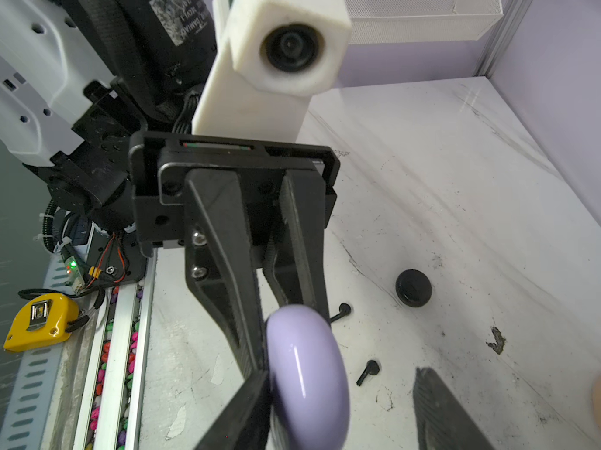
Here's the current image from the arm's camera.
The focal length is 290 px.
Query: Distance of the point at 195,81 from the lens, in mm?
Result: 183 mm
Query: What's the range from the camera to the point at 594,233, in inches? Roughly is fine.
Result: 17 in
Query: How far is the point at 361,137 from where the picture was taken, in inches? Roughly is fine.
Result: 22 in
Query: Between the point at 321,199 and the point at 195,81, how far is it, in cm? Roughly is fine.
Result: 11 cm
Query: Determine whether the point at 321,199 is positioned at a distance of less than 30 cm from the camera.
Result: Yes
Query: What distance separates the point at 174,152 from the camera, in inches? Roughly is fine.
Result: 5 in
